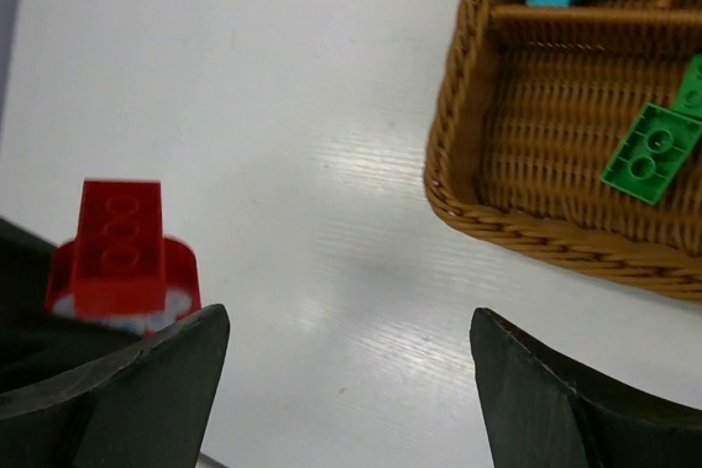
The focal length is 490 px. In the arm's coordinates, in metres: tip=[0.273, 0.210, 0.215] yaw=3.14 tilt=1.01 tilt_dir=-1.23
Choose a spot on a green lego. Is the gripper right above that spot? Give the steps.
Green lego: pixel (660, 140)
Where the gripper would land: (503, 298)
Error right in the picture ≈ 0.094 m
Error up in the picture ≈ 0.090 m
Picture right, in the arm's axes = (cos(yaw), sin(yaw)) = (cos(3.14), sin(3.14)) = (-1.000, 0.002)
Picture up, in the arm's axes = (-sin(yaw), cos(yaw)) = (-0.002, -1.000)
Move = error right × picture right + error up × picture up = 0.094 × (-1.000, 0.002) + 0.090 × (-0.002, -1.000) = (-0.094, -0.090) m
Target = tip + move = (0.273, 0.210) + (-0.094, -0.090) = (0.179, 0.120) m
Length of the move = √((-0.094)² + (-0.090)²) = 0.130 m
Lined up (within 0.02 m)? 0.130 ≥ 0.02, so no
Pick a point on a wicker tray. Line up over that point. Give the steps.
Wicker tray: pixel (548, 84)
Where the gripper would land: (503, 298)
Error right in the picture ≈ 0.034 m
Error up in the picture ≈ 0.138 m
Picture right, in the arm's axes = (cos(yaw), sin(yaw)) = (cos(3.14), sin(3.14)) = (-1.000, 0.002)
Picture up, in the arm's axes = (-sin(yaw), cos(yaw)) = (-0.002, -1.000)
Move = error right × picture right + error up × picture up = 0.034 × (-1.000, 0.002) + 0.138 × (-0.002, -1.000) = (-0.034, -0.138) m
Target = tip + move = (0.273, 0.210) + (-0.034, -0.138) = (0.239, 0.072) m
Length of the move = √((-0.034)² + (-0.138)²) = 0.142 m
Lined up to begin with (within 0.02 m)? 0.142 ≥ 0.02, so no
